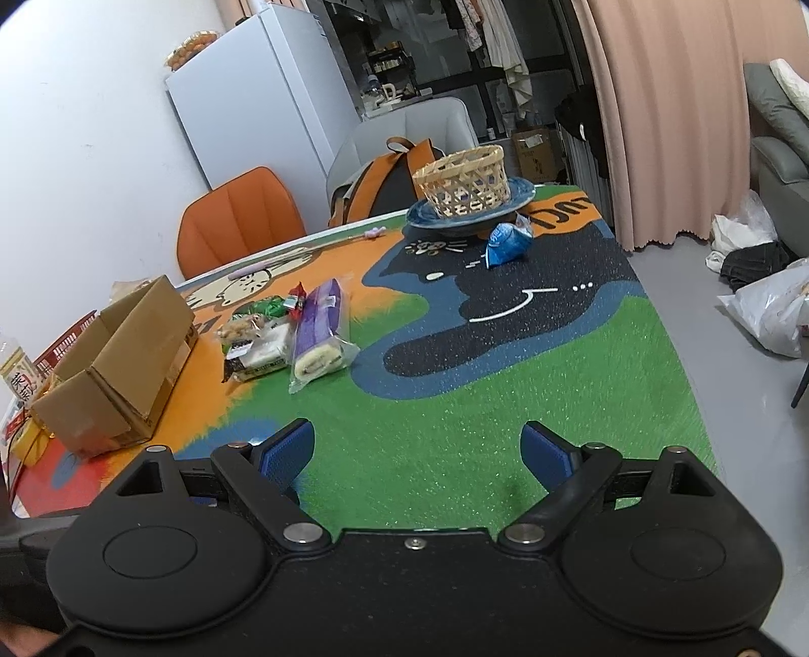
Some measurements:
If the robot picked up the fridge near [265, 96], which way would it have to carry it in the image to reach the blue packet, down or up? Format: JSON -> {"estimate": "down"}
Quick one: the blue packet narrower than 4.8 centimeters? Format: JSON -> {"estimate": true}
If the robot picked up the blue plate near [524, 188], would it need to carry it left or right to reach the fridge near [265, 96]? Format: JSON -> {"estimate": "left"}
